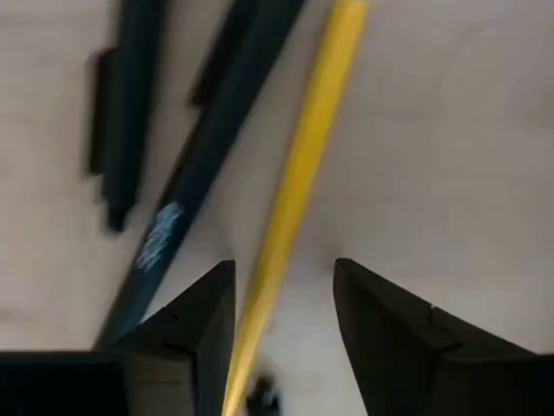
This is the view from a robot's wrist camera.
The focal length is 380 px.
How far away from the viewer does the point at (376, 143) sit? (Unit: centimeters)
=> Around 9.7cm.
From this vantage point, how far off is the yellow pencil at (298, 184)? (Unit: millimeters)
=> About 98mm.
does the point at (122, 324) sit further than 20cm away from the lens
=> nope
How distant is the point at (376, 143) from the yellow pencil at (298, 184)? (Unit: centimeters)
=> They're about 2.2cm apart.
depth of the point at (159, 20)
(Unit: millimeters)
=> The camera is 76mm from the point at (159, 20).
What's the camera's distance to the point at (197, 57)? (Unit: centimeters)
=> Looks like 8.1cm.
